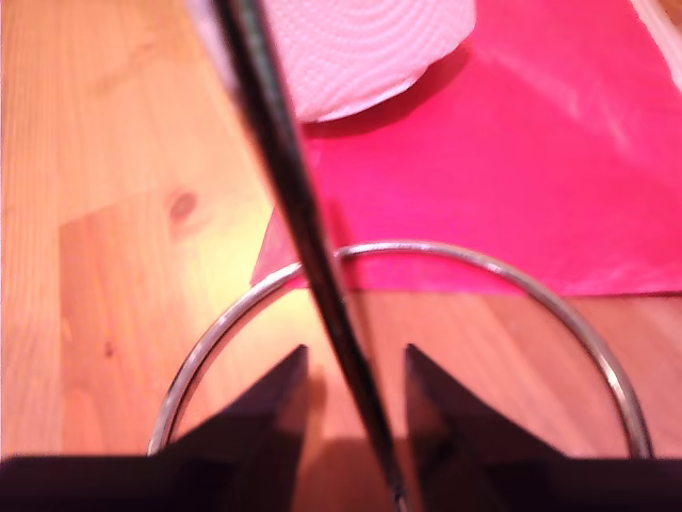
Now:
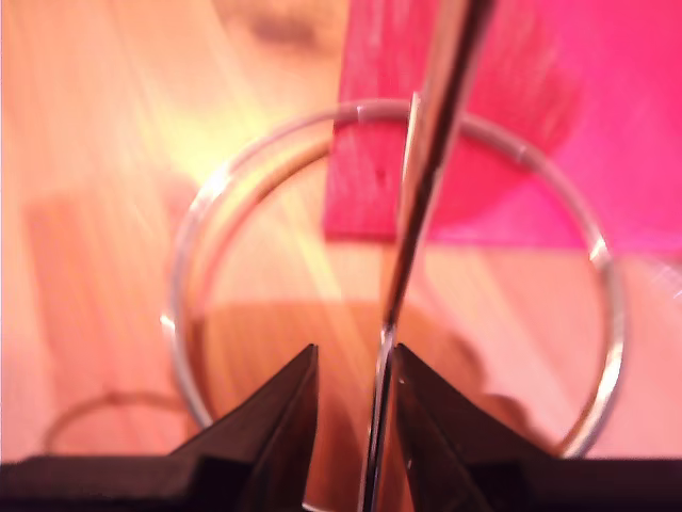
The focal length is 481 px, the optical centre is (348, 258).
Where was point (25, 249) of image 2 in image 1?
[54, 248]
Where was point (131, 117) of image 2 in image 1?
[148, 153]
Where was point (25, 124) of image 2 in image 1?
[66, 165]
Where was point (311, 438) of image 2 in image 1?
on the gripper
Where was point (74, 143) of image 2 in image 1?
[102, 174]
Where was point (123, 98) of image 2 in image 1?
[143, 141]
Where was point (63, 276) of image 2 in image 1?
[82, 265]
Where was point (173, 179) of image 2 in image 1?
[175, 190]
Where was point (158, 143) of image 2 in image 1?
[166, 167]
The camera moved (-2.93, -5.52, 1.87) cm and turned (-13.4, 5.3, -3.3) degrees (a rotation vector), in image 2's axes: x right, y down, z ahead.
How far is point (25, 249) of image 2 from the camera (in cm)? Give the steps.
Match in image 1: (54, 248)
Lens distortion: small
Without the rotation = (54, 248) rotated by (13.4, -5.3, 3.3) degrees = (-20, 108)
Parallax in y = 108 − 249 = -141 px
Pixels from centre = 108 − 258 = -150 px
Depth = (focal length × move down − pixels from centre × move ahead) / parallax = (481 × (-5.52) − (-150) × 1.87) / (-141) = (-2655.12 − (-280.5)) / (-141) = -2374.62 / (-141) = 16.8 cm
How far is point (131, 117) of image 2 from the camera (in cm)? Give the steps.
Match in image 1: (148, 153)
Lens distortion: small
Without the rotation = (148, 153) rotated by (13.4, -5.3, 3.3) degrees = (83, 3)
Parallax in y = 3 − 117 = -114 px
Pixels from centre = 3 − 258 = -255 px
Depth = (focal length × move down − pixels from centre × move ahead) / parallax = (481 × (-5.52) − (-255) × 1.87) / (-114) = (-2655.12 − (-476.85)) / (-114) = -2178.27 / (-114) = 19.1 cm
